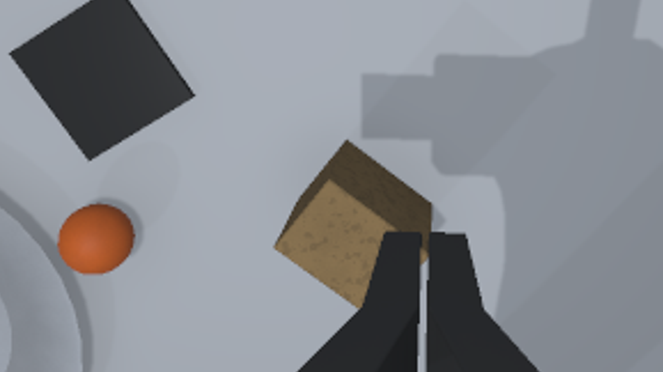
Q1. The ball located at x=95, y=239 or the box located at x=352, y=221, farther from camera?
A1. The ball

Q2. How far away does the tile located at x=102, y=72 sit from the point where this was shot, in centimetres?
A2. 42.3 centimetres

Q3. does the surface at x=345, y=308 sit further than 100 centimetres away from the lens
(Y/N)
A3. N

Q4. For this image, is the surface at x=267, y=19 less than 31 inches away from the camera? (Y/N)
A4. Y

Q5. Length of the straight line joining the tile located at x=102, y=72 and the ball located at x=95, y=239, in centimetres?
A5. 9.2 centimetres

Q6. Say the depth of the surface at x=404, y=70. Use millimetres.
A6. 401 millimetres

